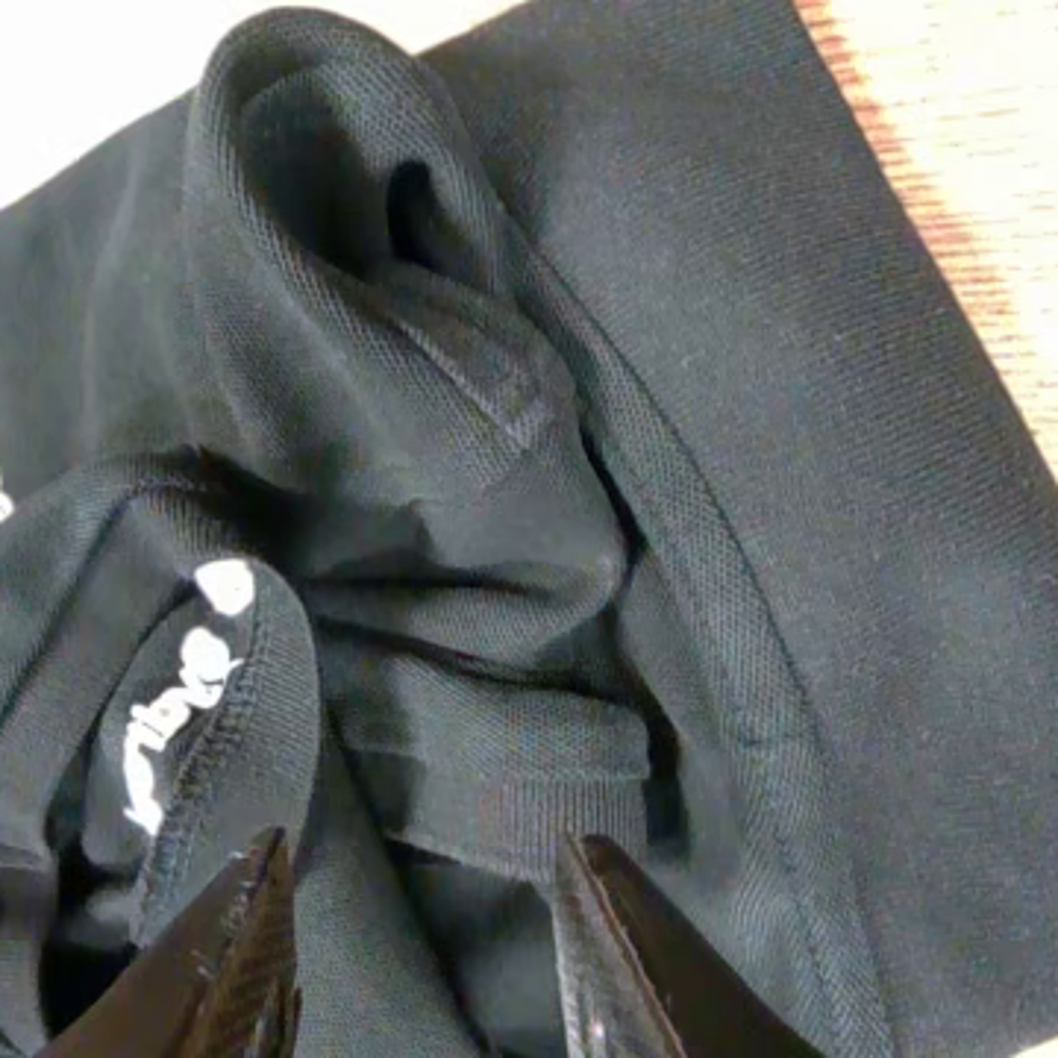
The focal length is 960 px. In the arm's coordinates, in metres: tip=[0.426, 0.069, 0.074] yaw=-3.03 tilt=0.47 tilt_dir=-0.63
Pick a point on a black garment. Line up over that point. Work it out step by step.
Black garment: pixel (465, 333)
Going straight down, the gripper lands at: (564, 726)
Offset right in the picture ≈ -0.011 m
Offset up in the picture ≈ 0.056 m
Picture right, in the arm's axes = (cos(yaw), sin(yaw)) = (cos(-3.03), sin(-3.03)) = (-0.994, -0.111)
Picture up, in the arm's axes = (-sin(yaw), cos(yaw)) = (0.111, -0.994)
Move = offset right * picture right + offset up * picture up = -0.011 * (-0.994, -0.111) + 0.056 * (0.111, -0.994) = (0.017, -0.054) m
Goal = tip + move = (0.426, 0.069) + (0.017, -0.054) = (0.443, 0.015) m
Length of the move = sqrt(0.017^2 + (-0.054)^2) = 0.057 m
Already lined up (within 0.02 m)? 0.057 >= 0.02, so no
